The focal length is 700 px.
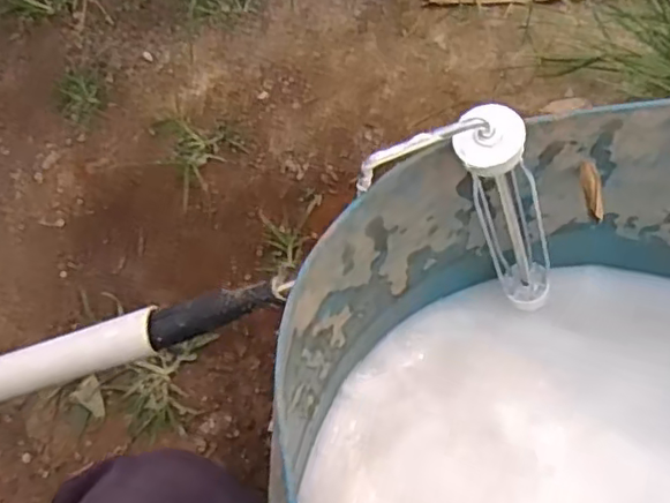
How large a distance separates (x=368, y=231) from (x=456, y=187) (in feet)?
0.217

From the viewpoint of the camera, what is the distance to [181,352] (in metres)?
0.830

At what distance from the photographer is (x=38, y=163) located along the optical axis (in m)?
0.962

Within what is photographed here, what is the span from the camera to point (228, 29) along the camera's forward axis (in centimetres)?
101.8

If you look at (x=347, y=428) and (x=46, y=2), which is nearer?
(x=347, y=428)

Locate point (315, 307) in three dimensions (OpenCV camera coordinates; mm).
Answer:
(-12, 34, 423)

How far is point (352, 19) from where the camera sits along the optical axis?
39.51 inches

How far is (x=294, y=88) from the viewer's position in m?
0.968

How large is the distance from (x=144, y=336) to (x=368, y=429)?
0.635ft

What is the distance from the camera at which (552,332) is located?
58.4 centimetres

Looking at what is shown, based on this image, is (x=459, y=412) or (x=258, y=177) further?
(x=258, y=177)

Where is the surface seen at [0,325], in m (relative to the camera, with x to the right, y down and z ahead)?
(-0.407, 0.091, 0.883)

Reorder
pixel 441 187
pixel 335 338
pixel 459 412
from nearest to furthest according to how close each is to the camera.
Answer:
pixel 441 187
pixel 335 338
pixel 459 412

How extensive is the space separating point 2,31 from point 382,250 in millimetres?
870

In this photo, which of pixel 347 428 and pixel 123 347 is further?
pixel 347 428

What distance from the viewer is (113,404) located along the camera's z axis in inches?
32.32

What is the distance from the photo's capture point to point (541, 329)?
1.922ft

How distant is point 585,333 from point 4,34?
0.934 metres

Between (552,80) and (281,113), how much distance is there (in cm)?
35.9

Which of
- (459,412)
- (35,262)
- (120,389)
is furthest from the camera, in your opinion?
(35,262)

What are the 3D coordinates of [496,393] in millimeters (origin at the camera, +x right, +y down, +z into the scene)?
(130, 115, 560)

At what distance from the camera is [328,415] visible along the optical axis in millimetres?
565

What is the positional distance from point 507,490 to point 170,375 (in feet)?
1.426
